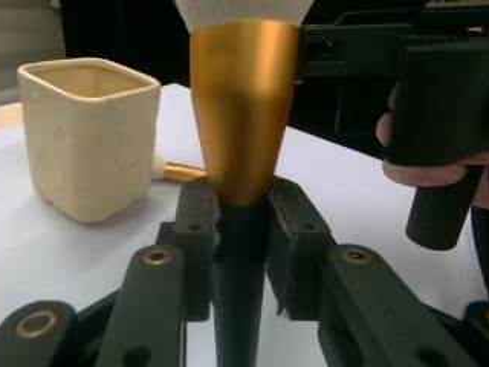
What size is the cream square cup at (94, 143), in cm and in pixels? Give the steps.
True size ≈ 13.5 cm
Endpoints: (86, 58), (102, 220)
Apparent size = sqrt((102 - 86)^2 + (220 - 58)^2) = 163 px
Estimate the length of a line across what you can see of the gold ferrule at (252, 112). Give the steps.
True size ≈ 2.2 cm
Endpoints: (196, 112), (288, 112)
Apparent size = 288 - 196 = 92 px
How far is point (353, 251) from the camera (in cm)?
6.0
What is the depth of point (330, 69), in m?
0.137
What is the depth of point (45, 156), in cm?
24.3
